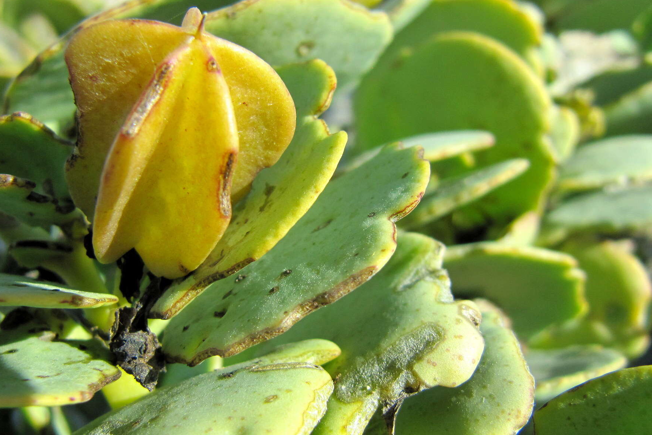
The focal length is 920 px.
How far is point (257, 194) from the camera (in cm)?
7.3
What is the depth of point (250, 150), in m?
0.071
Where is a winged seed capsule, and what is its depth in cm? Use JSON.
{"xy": [168, 135], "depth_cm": 6.5}
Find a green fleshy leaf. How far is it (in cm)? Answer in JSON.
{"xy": [378, 362], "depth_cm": 7.4}
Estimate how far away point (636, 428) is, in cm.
7.3
